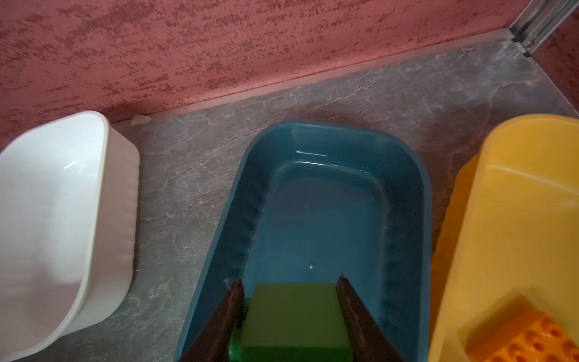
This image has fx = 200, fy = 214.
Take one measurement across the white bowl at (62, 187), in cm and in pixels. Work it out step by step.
Physical size ≈ 23.8 cm
Edge pixels: (69, 115), (69, 333)
Size in pixels = 333 - 115 = 218 px
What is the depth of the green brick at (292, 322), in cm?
7.3
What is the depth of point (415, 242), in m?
0.159
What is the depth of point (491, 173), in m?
0.210
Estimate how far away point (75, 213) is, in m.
0.286
